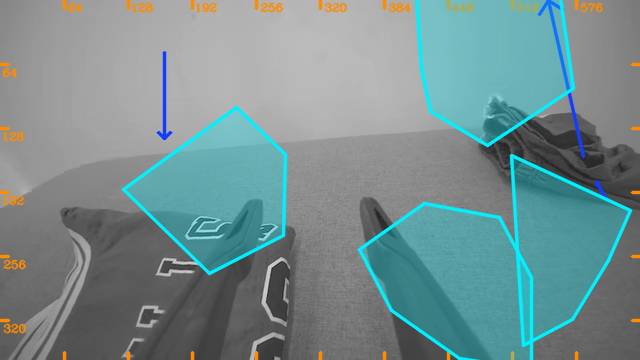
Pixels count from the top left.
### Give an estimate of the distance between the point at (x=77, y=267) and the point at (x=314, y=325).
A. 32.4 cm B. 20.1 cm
B

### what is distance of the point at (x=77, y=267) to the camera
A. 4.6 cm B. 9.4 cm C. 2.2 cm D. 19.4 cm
D

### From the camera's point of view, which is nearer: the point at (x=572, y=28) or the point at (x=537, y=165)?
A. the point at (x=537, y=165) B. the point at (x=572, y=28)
A

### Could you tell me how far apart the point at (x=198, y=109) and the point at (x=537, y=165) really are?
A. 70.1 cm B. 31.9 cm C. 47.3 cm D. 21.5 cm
A

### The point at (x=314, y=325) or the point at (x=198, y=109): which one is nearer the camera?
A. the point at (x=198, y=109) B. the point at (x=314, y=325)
B

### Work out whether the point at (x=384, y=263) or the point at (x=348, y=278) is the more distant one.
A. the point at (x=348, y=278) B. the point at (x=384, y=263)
A

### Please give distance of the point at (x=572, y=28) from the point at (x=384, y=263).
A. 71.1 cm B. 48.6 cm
A

